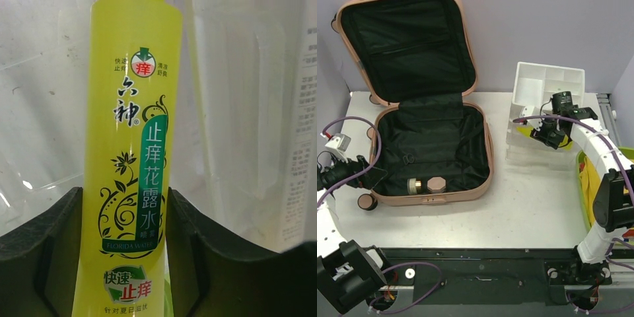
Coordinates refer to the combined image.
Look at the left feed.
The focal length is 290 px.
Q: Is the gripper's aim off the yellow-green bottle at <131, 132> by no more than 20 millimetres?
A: No.
